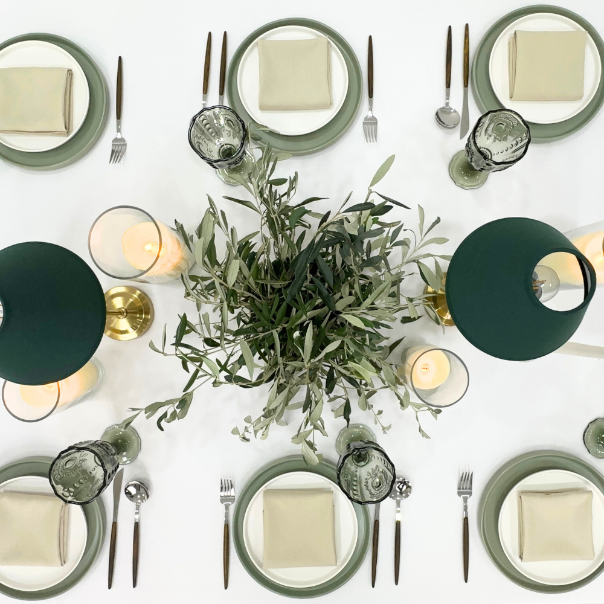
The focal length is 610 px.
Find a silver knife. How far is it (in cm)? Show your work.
Position in the image: (115, 522)
Edge pixels: (110, 589), (122, 468)
Span in the image = sqrt((122 - 110)^2 + (589 - 468)^2) = 122 px
Real span ≈ 23.0 cm
Distance from the camera = focal length * real span / span in the image = 610 * 23.0 / 122 = 115.0 cm
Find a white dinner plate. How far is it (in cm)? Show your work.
Position in the image: (341, 531)
Edge pixels: (243, 540), (357, 521)
Span in the image = sqrt((357 - 243)^2 + (540 - 521)^2) = 116 px
Real span ≈ 21.8 cm
Distance from the camera = focal length * real span / span in the image = 610 * 21.8 / 116 = 114.6 cm
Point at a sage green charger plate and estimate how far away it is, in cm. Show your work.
Position in the image: (241, 513)
Edge pixels: (255, 473), (340, 586)
Span in the image = sqrt((340 - 255)^2 + (586 - 473)^2) = 141 px
Real span ≈ 26.7 cm
Distance from the camera = focal length * real span / span in the image = 610 * 26.7 / 141 = 115.5 cm
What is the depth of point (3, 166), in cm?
117.4
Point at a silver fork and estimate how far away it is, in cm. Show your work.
Position in the image: (465, 496)
Edge pixels: (464, 472), (465, 581)
Span in the image = sqrt((465 - 464)^2 + (581 - 472)^2) = 109 px
Real span ≈ 20.9 cm
Distance from the camera = focal length * real span / span in the image = 610 * 20.9 / 109 = 117.0 cm
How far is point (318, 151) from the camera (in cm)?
117.1
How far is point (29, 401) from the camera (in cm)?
113.5
